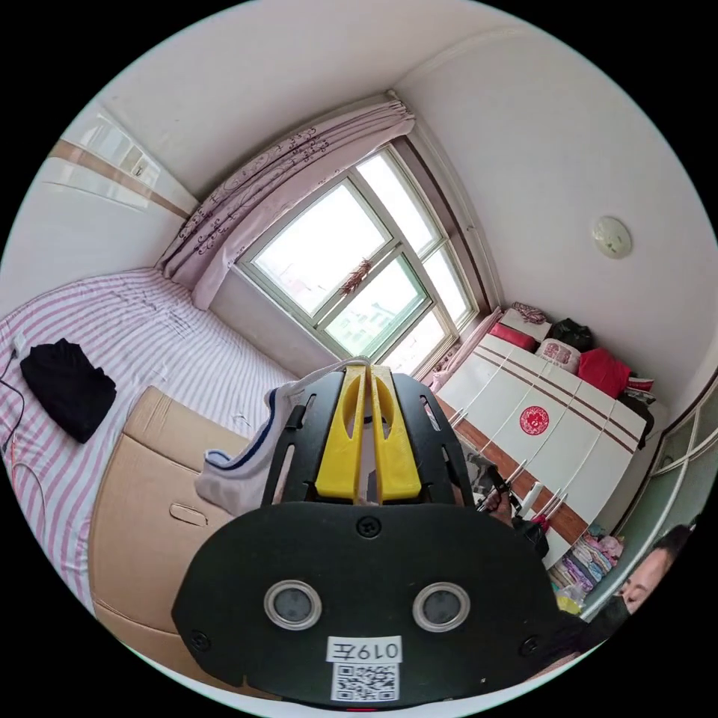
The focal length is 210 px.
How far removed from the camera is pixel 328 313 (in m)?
3.317

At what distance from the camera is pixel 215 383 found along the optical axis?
1.393 meters

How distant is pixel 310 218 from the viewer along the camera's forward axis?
2.575m

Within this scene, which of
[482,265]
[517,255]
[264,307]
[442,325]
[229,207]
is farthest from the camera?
[442,325]

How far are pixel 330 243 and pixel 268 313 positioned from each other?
142.1 cm

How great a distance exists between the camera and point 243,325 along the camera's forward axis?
7.978 feet

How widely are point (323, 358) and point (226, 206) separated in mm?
2406

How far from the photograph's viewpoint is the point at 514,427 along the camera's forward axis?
2875 mm

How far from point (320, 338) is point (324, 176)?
2283 millimetres

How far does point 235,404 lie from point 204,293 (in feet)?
4.481

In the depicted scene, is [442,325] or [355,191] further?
[442,325]

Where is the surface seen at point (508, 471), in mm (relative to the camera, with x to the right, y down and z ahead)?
(2301, 1683, 2572)

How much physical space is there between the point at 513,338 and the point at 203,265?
204.89 inches

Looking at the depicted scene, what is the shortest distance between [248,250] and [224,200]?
87.3 centimetres

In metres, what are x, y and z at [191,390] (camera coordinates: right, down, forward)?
(-1.109, 0.169, 1.104)

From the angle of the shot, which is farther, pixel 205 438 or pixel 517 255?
pixel 517 255

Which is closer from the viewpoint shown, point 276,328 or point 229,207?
point 229,207

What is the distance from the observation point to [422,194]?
9.703 ft

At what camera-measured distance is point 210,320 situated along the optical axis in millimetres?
2005

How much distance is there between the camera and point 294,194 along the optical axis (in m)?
1.852

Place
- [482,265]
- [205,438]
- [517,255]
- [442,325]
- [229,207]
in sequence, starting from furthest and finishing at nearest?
[442,325] > [482,265] > [517,255] > [229,207] > [205,438]

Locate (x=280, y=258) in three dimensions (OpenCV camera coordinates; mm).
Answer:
(-1160, -1518, 2680)

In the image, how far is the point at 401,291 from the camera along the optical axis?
383.6cm
